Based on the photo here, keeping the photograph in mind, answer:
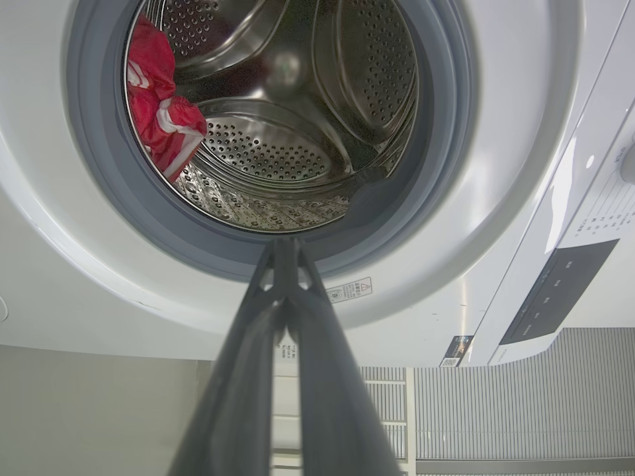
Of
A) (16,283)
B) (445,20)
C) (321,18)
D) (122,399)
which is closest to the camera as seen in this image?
(445,20)

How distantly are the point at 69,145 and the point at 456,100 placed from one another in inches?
13.66

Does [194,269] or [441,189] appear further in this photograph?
[194,269]

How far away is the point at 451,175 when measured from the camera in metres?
0.31

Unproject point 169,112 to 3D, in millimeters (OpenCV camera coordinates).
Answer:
(-177, -149, 370)

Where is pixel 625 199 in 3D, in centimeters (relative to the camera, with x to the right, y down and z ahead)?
(29.6, -3.7, 32.4)

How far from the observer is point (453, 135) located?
0.953ft

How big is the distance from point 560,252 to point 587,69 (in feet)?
0.60

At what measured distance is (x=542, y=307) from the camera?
0.41m

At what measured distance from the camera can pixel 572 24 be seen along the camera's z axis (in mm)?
227

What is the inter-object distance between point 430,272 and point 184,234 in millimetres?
277

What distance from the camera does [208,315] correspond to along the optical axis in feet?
1.32

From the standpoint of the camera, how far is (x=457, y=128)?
0.29 m

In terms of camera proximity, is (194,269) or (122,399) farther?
(122,399)

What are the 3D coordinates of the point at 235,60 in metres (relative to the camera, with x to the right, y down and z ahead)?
(-0.153, -0.329, 0.581)

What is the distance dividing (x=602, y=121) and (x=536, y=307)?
0.22 m

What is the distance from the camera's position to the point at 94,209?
0.32 metres

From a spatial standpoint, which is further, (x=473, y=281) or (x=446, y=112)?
(x=473, y=281)

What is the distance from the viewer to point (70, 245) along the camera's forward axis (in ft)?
1.09

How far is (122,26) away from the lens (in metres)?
0.26

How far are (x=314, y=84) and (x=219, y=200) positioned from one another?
292mm

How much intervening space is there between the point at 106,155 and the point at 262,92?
40.2 cm

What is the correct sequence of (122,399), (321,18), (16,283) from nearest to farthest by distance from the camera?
(16,283) < (321,18) < (122,399)
